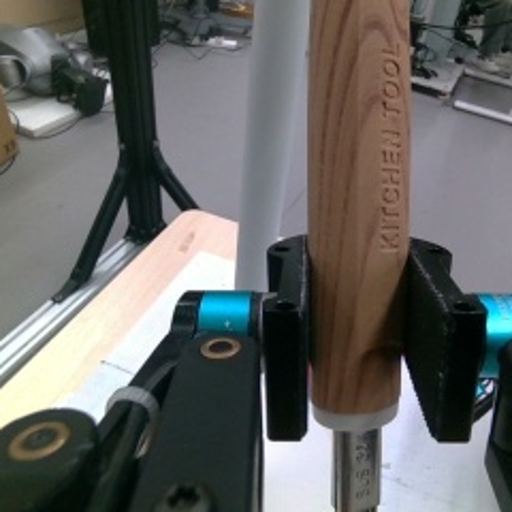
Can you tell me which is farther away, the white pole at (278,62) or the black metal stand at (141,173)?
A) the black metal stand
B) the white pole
A) the black metal stand
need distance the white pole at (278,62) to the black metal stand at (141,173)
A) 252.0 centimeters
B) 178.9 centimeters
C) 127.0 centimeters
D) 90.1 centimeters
C) 127.0 centimeters
